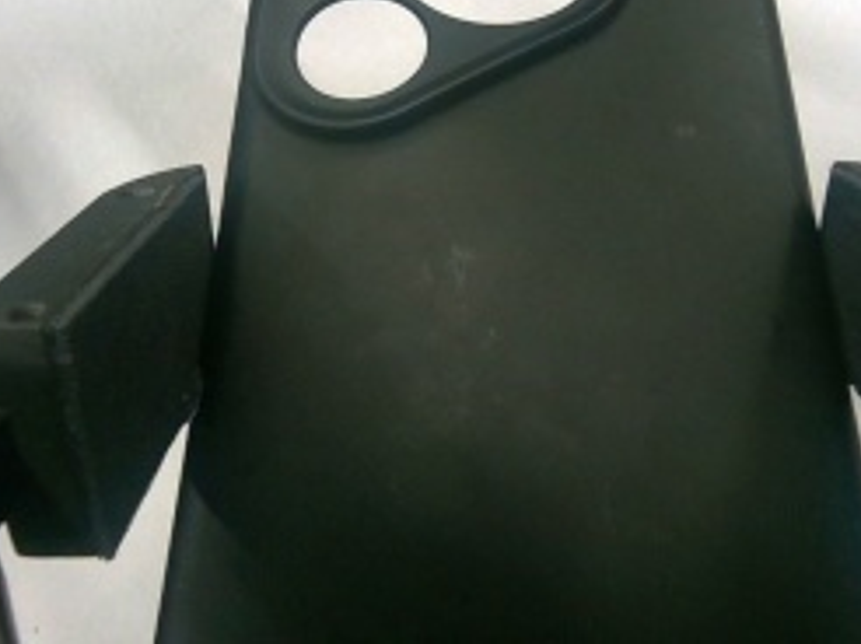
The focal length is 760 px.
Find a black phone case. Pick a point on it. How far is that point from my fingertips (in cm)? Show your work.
Where the fingertips would meet: pixel (520, 282), depth ≈ 11.2 cm
Black phone case: pixel (526, 442), depth ≈ 7.7 cm
Forward = object depth − fingertip depth = 7.7 − 11.2 = -3.5 cm
Right of the fingertips ≈ -0.2 cm
Down from the fingertips ≈ 1.4 cm
Total distance = √(forward² + right² + down²) = √((-3.5)² + (-0.2)² + 1.4²) = 3.8 cm
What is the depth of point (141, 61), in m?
0.25
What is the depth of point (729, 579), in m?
0.07
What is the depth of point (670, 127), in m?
0.09
